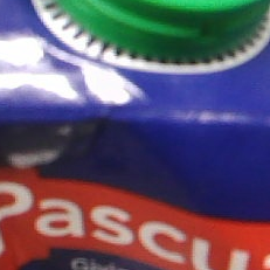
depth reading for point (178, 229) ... 0.07 m
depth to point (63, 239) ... 0.07 m
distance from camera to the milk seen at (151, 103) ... 0.06 m
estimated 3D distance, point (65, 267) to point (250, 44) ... 0.04 m
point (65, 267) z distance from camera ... 0.07 m
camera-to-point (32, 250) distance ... 0.07 m
